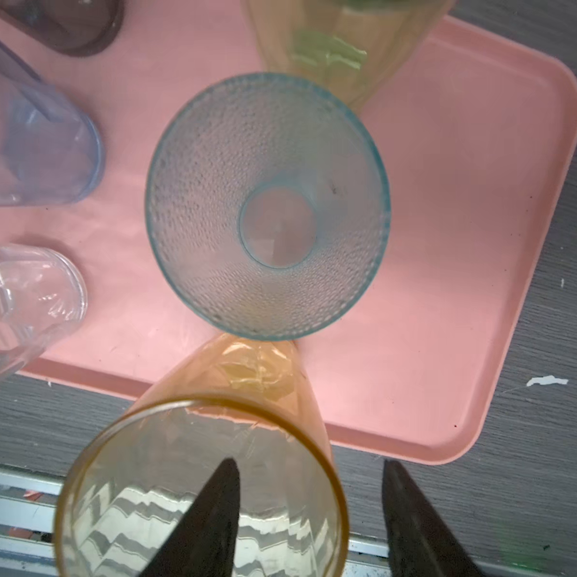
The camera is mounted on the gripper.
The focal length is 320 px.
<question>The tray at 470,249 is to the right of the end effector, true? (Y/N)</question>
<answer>Y</answer>
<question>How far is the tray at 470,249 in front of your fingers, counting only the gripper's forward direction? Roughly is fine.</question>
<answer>15 cm</answer>
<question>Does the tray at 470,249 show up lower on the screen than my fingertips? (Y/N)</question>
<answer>N</answer>
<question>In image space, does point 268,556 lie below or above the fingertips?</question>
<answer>below</answer>
